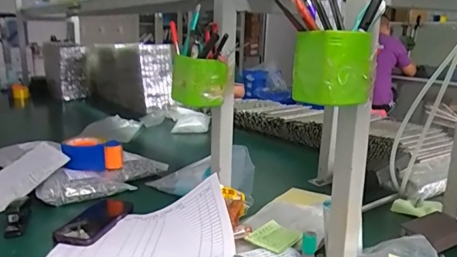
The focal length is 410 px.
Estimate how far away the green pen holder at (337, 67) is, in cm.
47.5
